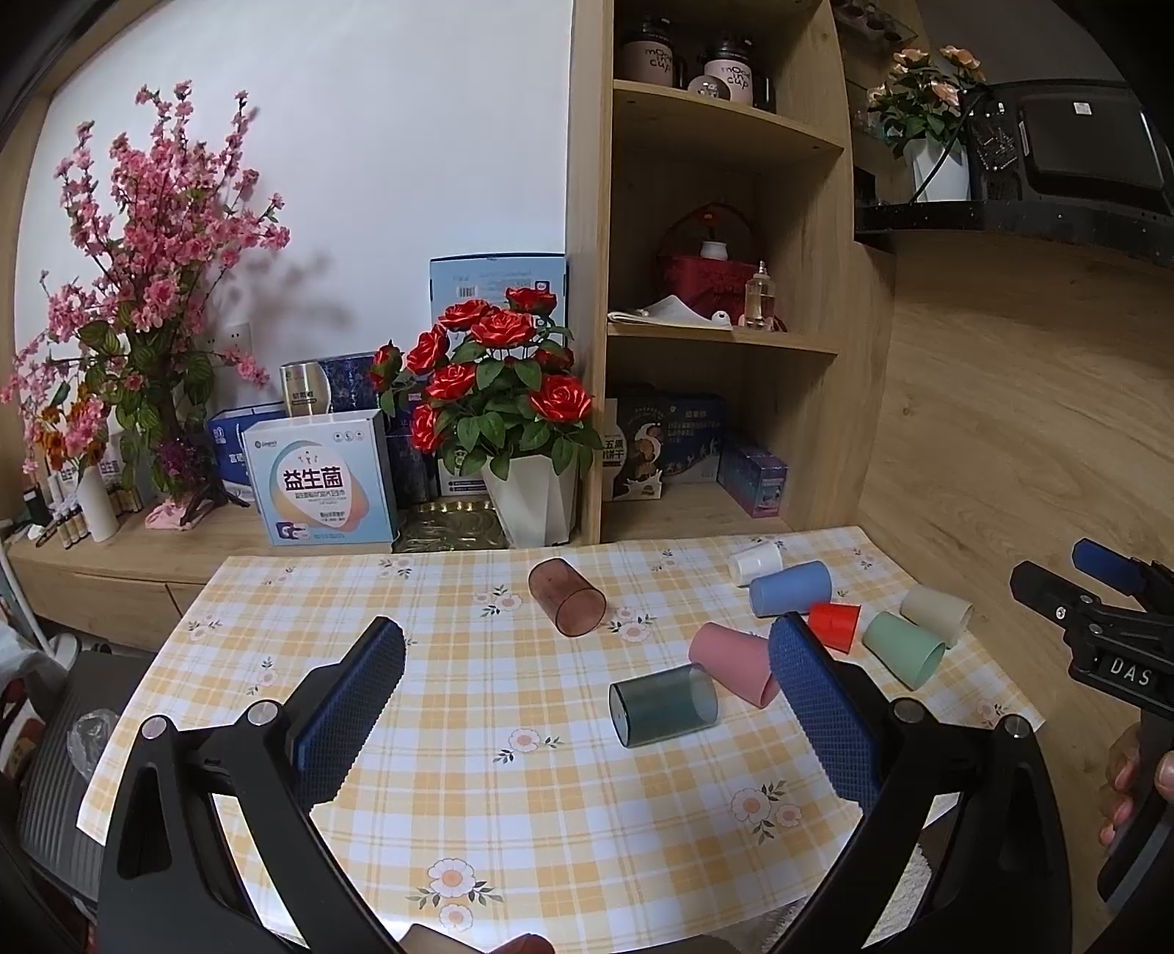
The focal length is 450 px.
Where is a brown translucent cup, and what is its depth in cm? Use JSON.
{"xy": [567, 596], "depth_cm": 51.9}
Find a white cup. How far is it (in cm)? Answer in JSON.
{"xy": [756, 563], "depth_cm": 61.4}
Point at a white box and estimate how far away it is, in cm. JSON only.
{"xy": [323, 489], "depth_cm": 71.3}
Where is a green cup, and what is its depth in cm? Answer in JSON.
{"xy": [903, 648], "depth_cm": 42.5}
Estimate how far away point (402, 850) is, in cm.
26.5
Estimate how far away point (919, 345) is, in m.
0.593
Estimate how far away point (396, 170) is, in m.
0.741
